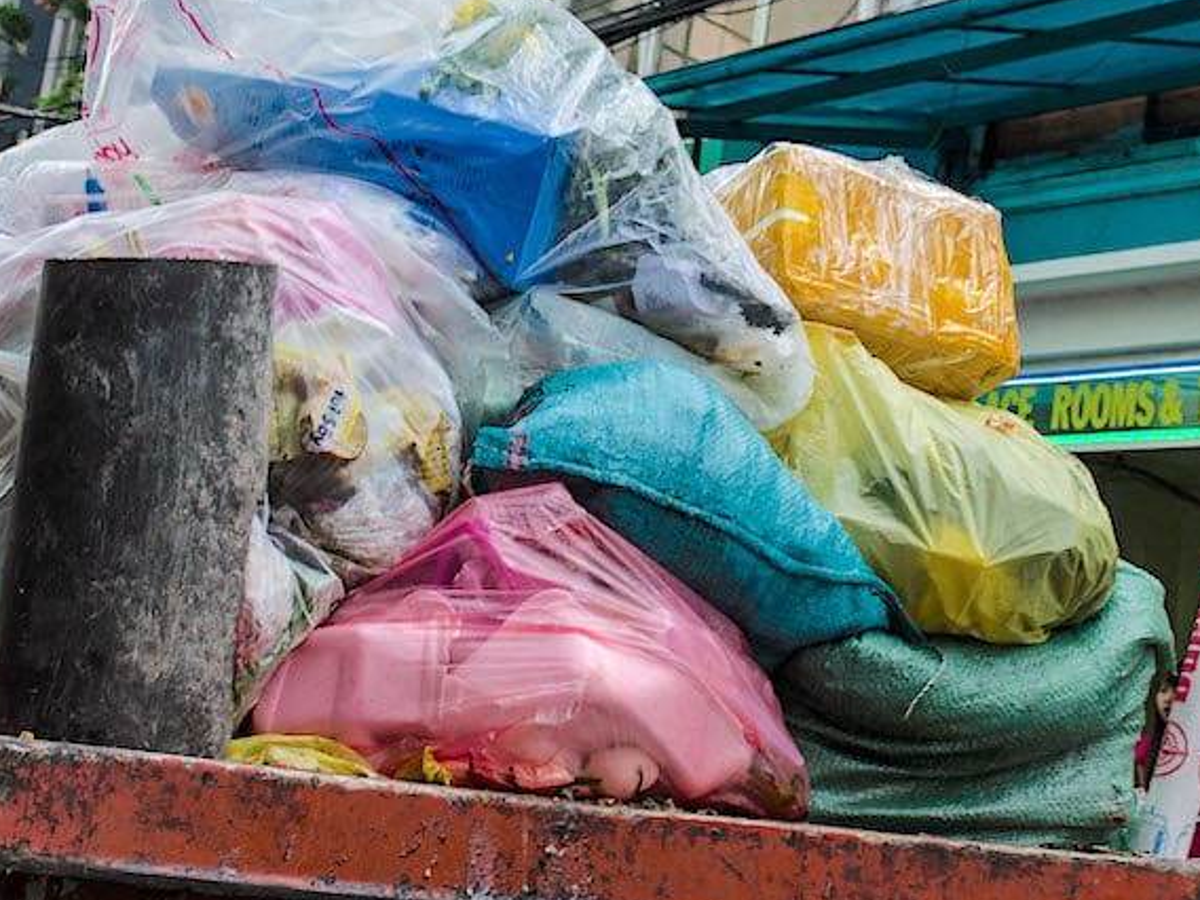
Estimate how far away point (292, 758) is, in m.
1.881
